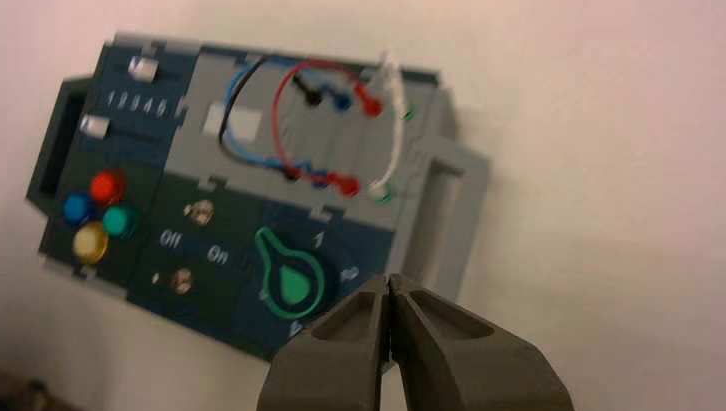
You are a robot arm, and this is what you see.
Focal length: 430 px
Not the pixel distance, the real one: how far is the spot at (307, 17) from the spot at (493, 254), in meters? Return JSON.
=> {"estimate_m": 0.283}
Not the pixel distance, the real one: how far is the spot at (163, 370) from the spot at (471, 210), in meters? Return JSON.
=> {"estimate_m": 0.344}
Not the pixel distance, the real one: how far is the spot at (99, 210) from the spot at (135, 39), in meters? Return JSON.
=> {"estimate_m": 0.151}
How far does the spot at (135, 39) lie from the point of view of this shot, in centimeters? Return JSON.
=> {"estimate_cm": 36.8}
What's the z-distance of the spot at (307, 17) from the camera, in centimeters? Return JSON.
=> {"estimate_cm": 41.6}
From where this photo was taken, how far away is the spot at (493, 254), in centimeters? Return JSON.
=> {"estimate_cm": 33.2}
